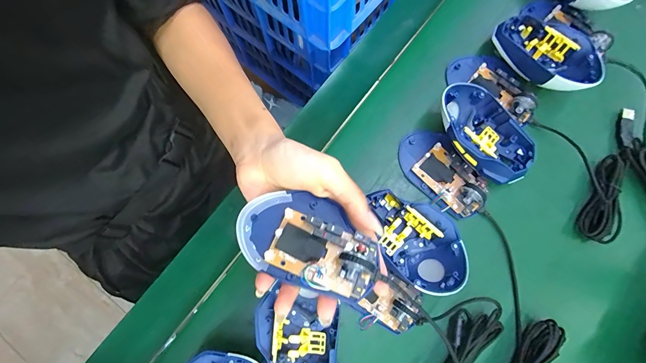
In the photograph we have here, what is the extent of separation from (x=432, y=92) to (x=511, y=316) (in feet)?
0.873

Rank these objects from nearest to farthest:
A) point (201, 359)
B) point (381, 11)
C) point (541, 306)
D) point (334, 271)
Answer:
point (334, 271)
point (201, 359)
point (541, 306)
point (381, 11)

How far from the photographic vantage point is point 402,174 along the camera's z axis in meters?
0.349

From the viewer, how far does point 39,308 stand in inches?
39.53

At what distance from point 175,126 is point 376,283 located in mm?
277

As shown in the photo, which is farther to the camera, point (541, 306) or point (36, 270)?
point (36, 270)

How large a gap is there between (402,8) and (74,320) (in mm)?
1270

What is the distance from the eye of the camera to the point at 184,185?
379 millimetres

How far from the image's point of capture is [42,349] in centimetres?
97.1

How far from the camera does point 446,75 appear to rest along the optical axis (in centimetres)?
37.7

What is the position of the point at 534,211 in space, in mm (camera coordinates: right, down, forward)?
(284, 41, 408)

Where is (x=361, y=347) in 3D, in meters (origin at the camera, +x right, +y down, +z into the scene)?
(0.041, 0.181, 0.331)

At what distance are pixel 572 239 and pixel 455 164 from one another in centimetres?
19.8

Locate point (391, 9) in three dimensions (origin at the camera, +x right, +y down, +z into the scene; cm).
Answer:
(9.2, -23.1, 41.0)

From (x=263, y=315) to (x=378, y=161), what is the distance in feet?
0.671

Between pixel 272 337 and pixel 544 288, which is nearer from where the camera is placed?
pixel 272 337

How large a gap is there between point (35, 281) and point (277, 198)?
123.6 centimetres

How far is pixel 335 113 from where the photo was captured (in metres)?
0.364

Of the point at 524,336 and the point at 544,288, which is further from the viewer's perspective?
the point at 544,288

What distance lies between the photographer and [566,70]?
0.356 meters

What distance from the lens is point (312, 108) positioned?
14.30 inches

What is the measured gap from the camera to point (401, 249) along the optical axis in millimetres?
315

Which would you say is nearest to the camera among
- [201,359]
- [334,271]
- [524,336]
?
[334,271]
